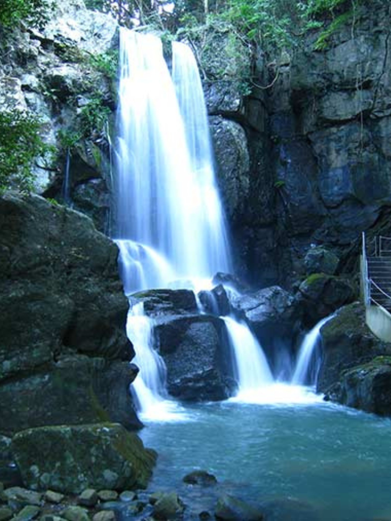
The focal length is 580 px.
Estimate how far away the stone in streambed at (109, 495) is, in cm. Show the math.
Edge pixels: (98, 495), (118, 495)
True span ≈ 25.0 cm
Apparent span = 118 - 98 = 20 px
Depth = focal length × true span / apparent span = 580 × 25.0 / 20 = 725.0 cm
